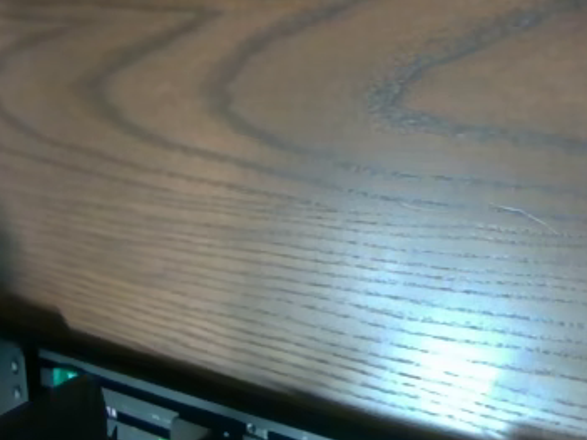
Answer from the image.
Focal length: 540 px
Seen from the camera, the point at <556, 280> lies at a depth of eight inches.
The distance from the camera to the point at <126, 300> is fourteen inches.
The distance from the camera to the point at <368, 220> is ten inches.
The photo places the point at <524, 91> at a depth of eight inches.
The camera depth at the point at <546, 206> is eight inches.
The distance between the lens and the point at <402, 87> is nine inches.
Between the point at <432, 139> and the point at <126, 300>, the distance is nine inches.
